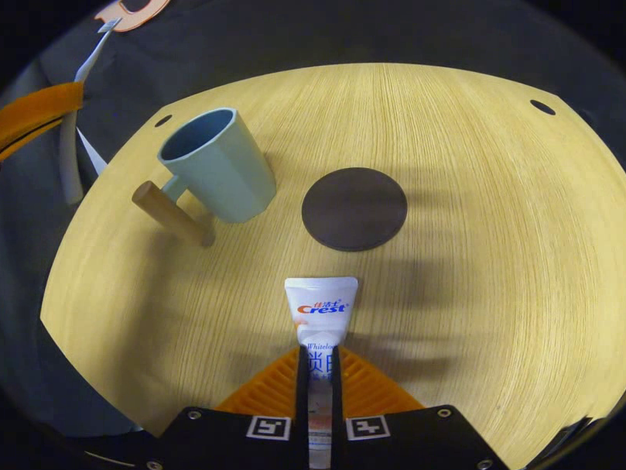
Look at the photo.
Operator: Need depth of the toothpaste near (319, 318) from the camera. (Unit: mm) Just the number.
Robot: 150
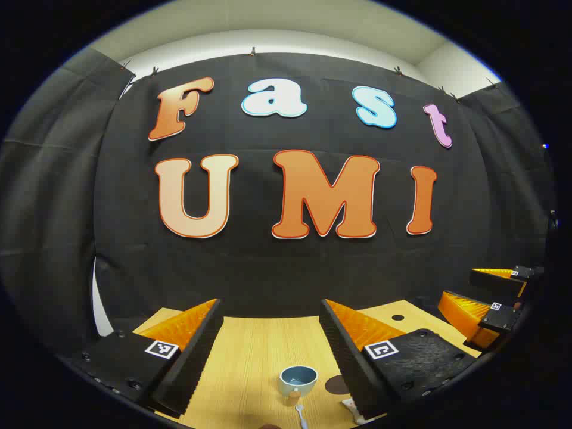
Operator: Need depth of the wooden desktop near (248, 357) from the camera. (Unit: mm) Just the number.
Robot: 394
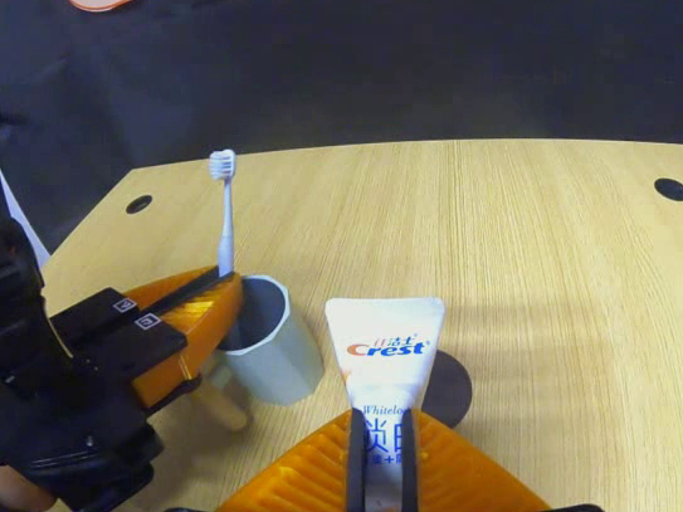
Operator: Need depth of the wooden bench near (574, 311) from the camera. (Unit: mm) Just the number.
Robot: 312
